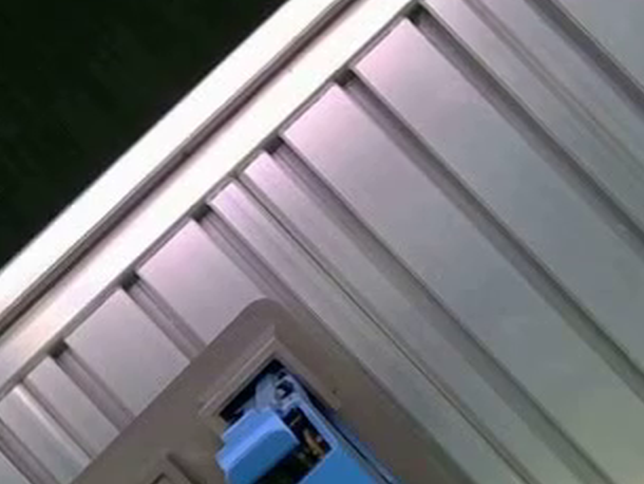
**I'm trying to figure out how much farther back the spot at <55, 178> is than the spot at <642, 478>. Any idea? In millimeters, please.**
786

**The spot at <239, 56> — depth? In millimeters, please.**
338

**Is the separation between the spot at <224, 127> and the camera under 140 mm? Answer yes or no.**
no

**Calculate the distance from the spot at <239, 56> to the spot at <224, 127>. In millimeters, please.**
30

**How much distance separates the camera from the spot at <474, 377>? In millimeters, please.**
337

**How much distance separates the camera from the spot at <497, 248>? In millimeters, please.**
342

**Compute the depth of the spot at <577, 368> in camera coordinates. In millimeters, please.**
340

